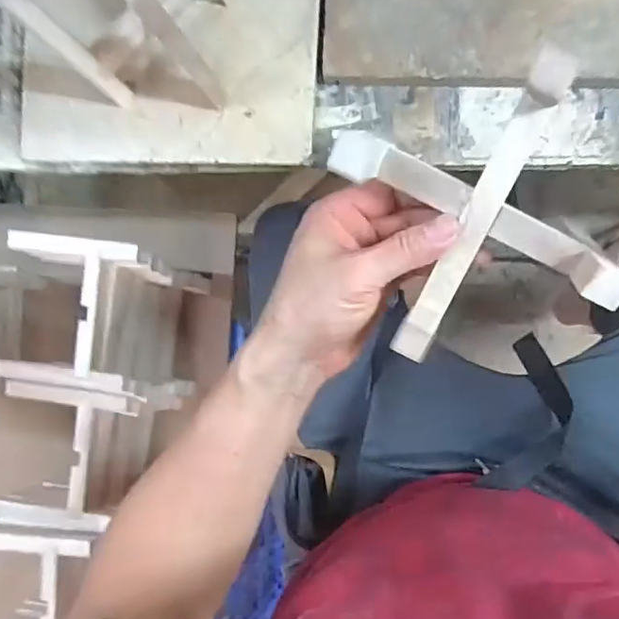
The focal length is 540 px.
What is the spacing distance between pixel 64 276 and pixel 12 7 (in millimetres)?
446

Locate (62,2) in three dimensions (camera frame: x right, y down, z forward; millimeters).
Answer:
(-248, -310, 635)

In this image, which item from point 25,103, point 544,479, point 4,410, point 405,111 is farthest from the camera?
point 4,410

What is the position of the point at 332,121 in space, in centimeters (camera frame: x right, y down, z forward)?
(2.7, -17.7, 54.7)

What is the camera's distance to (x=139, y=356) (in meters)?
0.695

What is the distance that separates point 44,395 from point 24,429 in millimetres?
181

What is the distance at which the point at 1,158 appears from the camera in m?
0.630

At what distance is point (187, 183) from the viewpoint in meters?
1.194

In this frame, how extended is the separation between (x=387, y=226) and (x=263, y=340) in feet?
0.347

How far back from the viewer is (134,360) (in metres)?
0.685

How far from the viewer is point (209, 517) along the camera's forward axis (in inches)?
13.57

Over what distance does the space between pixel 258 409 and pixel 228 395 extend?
2.0 cm

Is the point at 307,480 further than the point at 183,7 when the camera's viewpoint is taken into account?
No

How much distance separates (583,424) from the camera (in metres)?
0.481

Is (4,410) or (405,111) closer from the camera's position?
(405,111)

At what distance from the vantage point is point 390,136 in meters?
0.532

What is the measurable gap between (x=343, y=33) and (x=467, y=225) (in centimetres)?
31.3

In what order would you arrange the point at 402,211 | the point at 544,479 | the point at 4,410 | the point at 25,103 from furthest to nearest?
the point at 4,410
the point at 25,103
the point at 544,479
the point at 402,211

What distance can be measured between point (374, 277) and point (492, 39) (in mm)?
322

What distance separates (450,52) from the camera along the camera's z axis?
1.675ft

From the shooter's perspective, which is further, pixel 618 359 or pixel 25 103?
pixel 25 103

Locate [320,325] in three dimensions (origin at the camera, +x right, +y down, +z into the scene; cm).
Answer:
(0.8, 1.1, 30.7)

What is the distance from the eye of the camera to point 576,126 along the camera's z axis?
497mm
